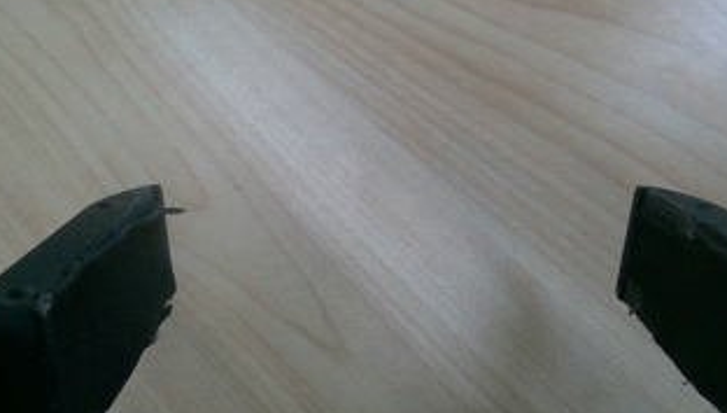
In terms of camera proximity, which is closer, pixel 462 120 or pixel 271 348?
pixel 271 348

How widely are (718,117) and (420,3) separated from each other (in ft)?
0.300

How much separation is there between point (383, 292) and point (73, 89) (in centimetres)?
10.0

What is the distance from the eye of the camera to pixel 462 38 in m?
0.147

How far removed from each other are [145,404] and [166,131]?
0.066 meters

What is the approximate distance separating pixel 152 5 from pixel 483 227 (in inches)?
4.49

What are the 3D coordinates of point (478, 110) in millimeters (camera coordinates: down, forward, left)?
(-27, 139, -32)

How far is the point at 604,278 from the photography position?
12.6 centimetres

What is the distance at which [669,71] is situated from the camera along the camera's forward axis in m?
0.148

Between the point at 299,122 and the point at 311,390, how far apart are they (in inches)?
2.63

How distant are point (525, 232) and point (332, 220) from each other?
0.160 ft

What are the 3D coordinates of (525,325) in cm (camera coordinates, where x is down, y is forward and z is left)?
(2.8, 12.1, -3.8)

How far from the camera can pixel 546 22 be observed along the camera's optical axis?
0.151 meters

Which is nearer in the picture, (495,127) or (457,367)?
(457,367)

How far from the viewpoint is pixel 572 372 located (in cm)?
11.8

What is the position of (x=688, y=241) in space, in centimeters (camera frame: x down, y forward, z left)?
(0.5, 7.7, -4.9)

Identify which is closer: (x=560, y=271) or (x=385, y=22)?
(x=560, y=271)

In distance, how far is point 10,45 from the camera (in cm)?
13.8

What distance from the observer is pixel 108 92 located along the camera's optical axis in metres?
0.135

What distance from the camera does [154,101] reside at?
135mm

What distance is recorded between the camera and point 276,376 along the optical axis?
11.4 centimetres
